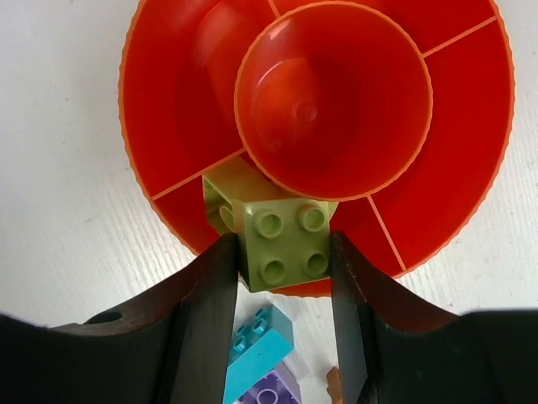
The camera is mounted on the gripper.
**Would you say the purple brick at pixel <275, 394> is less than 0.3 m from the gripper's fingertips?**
Yep.

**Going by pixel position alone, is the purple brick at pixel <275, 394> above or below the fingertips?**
Below.

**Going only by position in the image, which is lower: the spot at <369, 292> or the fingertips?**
The spot at <369, 292>.

